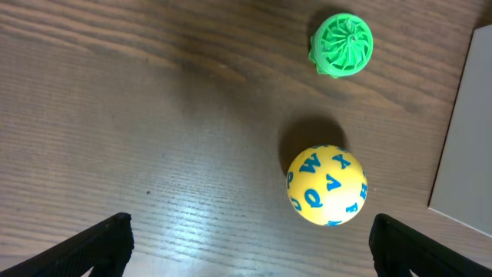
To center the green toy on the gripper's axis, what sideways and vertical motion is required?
right: 7.9 cm; up: 5.1 cm
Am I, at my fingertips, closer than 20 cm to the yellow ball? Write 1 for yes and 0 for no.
1
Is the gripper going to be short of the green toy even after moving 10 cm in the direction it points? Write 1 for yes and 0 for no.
1
